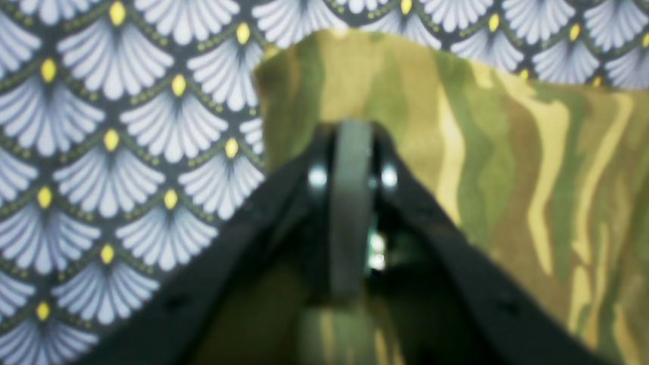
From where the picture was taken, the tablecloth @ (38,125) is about 133 mm away.
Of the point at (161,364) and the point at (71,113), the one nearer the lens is the point at (161,364).
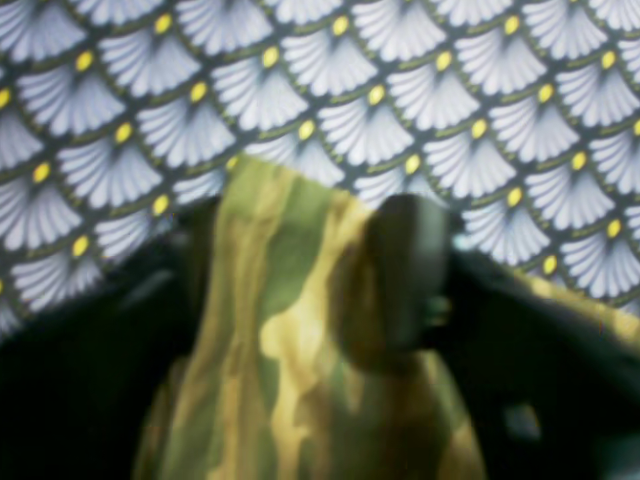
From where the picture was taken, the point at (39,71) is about 111 mm away.
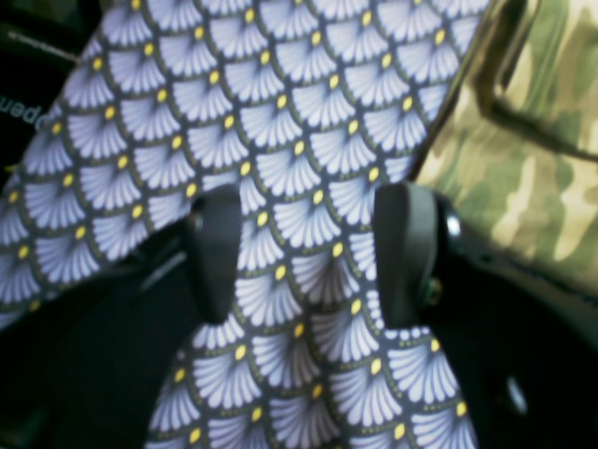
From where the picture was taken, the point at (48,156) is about 177 mm away.
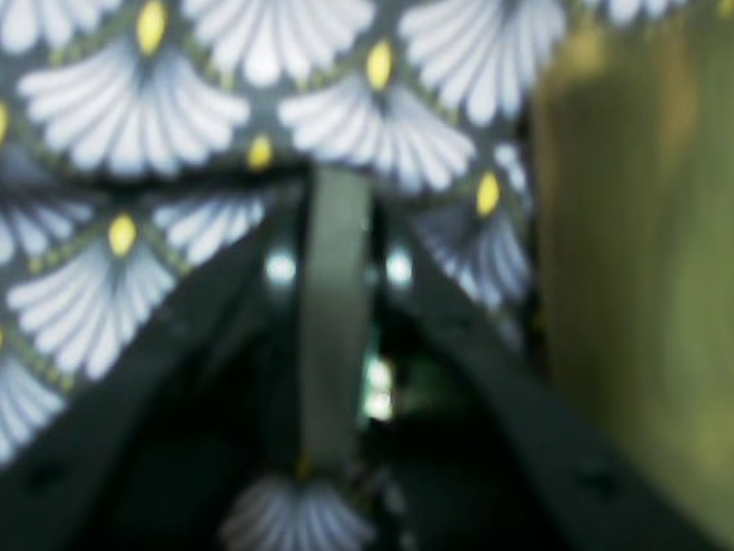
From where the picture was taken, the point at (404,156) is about 111 mm away.
